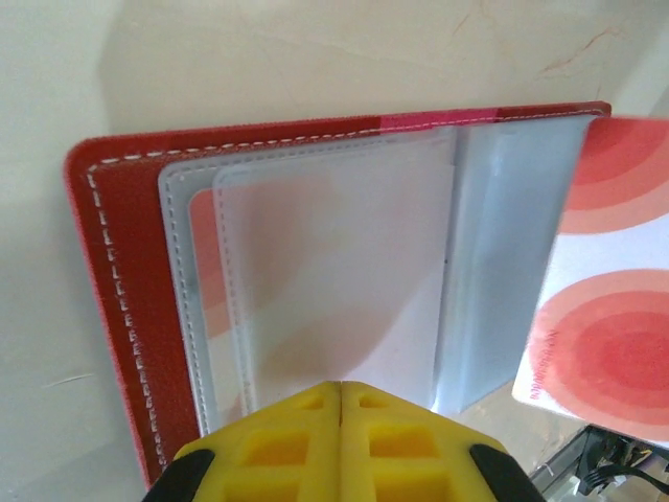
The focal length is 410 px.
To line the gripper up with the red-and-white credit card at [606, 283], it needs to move 2.8 inches right.
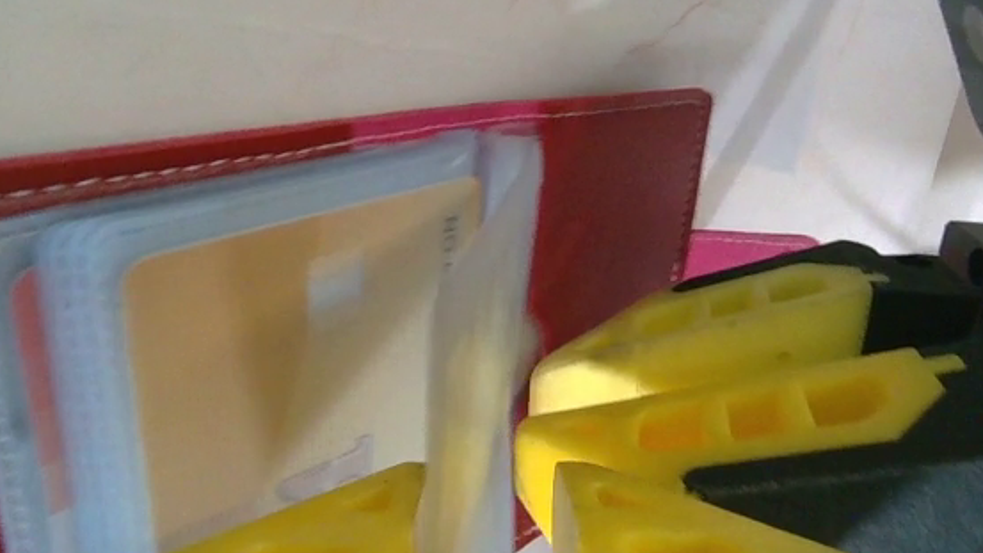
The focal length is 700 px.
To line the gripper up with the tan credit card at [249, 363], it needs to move 1.1 inches left.
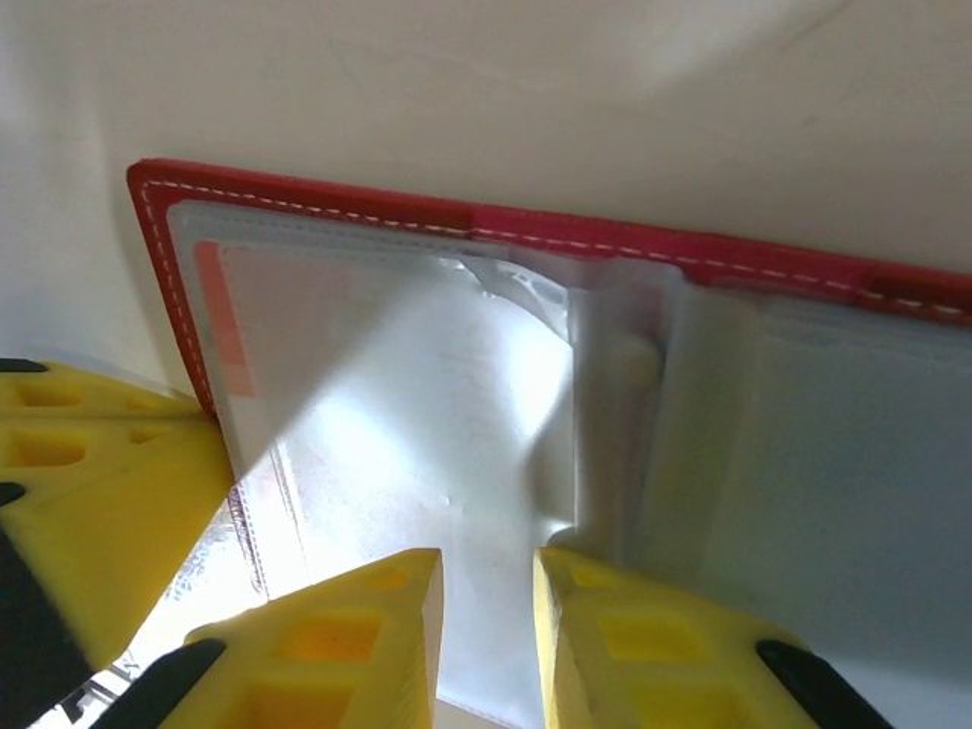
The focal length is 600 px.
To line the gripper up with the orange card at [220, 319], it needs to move 1.7 inches left.
